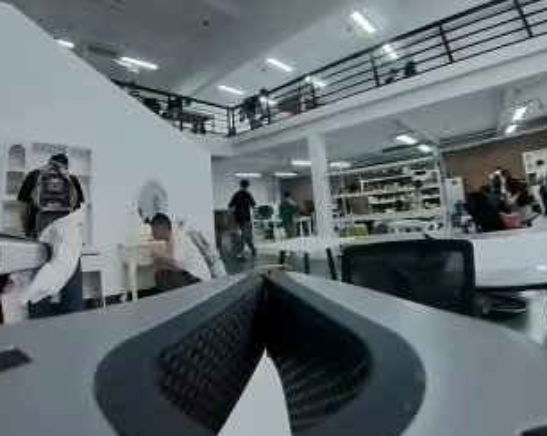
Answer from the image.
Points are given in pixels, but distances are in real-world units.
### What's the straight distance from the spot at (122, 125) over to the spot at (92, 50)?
around 16.3 ft

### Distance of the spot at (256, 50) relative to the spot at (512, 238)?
around 20.1 ft

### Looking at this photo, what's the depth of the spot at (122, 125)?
around 10.3 ft

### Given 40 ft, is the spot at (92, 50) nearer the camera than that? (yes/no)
yes

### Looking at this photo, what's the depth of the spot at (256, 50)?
around 18.1 ft

